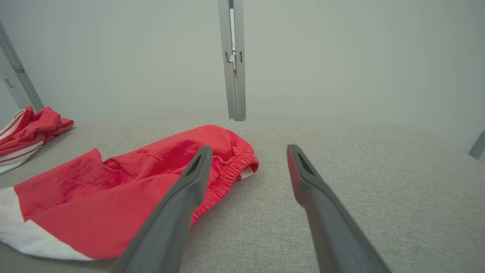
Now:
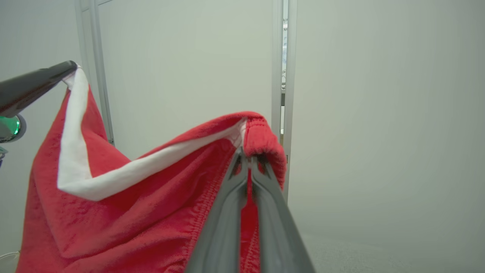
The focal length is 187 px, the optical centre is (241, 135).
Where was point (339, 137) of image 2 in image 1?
[297, 25]
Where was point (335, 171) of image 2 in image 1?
[294, 66]
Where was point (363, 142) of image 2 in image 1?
[321, 27]
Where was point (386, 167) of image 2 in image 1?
[342, 53]
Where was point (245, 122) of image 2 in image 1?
moved
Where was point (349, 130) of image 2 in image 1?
[307, 14]
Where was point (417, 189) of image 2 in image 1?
[369, 72]
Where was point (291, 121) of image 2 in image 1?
[244, 10]
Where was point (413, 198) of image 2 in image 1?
[365, 82]
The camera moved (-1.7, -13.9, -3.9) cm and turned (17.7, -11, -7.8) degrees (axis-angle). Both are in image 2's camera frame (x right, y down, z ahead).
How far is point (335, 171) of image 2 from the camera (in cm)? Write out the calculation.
In image 1: (294, 66)
Lens distortion: small
Corrected for the turn = (294, 66) rotated by (-17.7, 11, 7.8) degrees = (337, 134)
Parallax in y = 134 - 171 = -37 px
Pixels from centre = 134 - 135 = -1 px
Depth = (focal length * move down - pixels from centre * move ahead) / parallax = (187 * (-13.9) - (-1) * (-3.9)) / (-37) = (-2599.3 - 3.9) / (-37) = -2603.2 / (-37) = 70.4 cm
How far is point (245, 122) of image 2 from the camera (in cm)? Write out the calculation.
In image 1: it moved, so can't triangulate
Depth by eye ~ 11.0 cm
